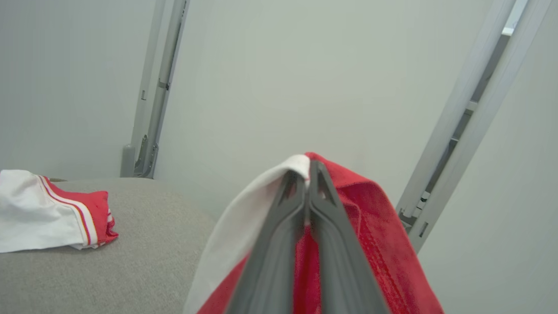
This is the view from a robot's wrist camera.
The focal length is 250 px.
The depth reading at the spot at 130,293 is 32.6 cm.
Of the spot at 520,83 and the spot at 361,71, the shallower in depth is the spot at 520,83.
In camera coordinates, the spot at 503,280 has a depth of 42.6 cm.
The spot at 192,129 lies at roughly 95.3 cm from the camera.
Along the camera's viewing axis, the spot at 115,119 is 95.7 cm out.
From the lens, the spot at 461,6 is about 43.4 cm away.
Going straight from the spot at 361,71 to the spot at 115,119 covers 88.2 cm.
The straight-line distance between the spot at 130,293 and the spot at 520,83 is 67.7 cm.
